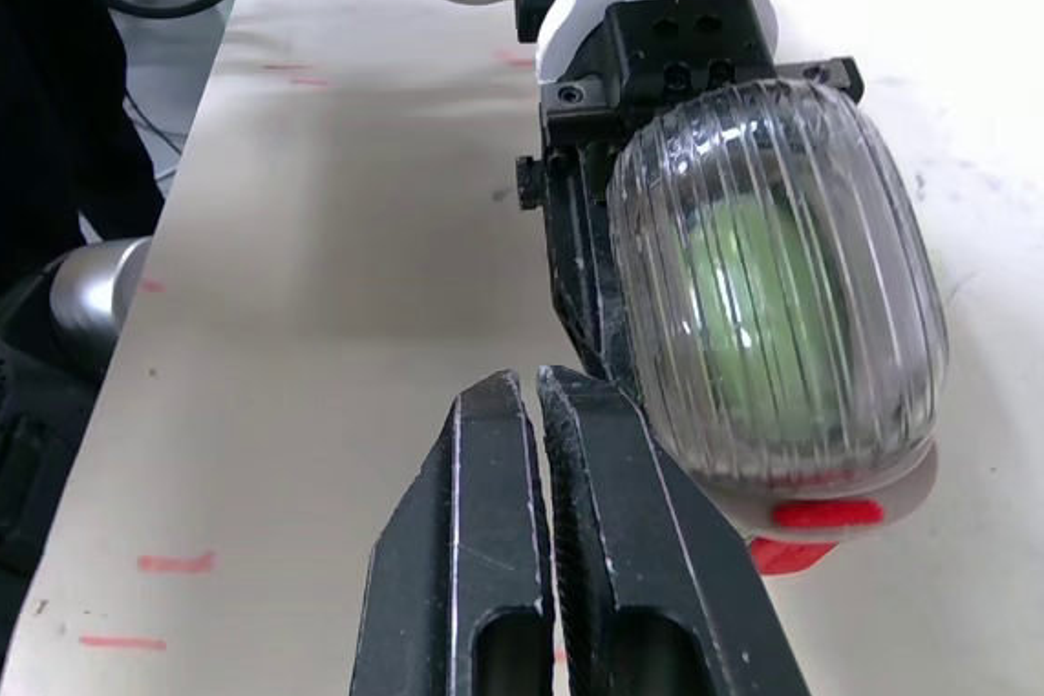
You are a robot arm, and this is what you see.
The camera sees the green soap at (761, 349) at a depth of 10.1 cm.
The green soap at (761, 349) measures 1.6 cm across.
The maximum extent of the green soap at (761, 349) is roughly 3.6 cm.
